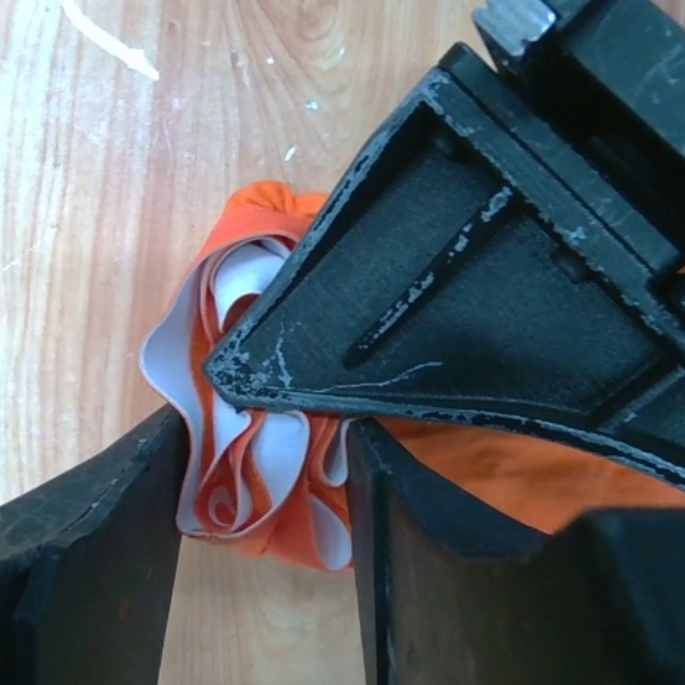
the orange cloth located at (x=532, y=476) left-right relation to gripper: right
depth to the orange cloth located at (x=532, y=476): 148mm
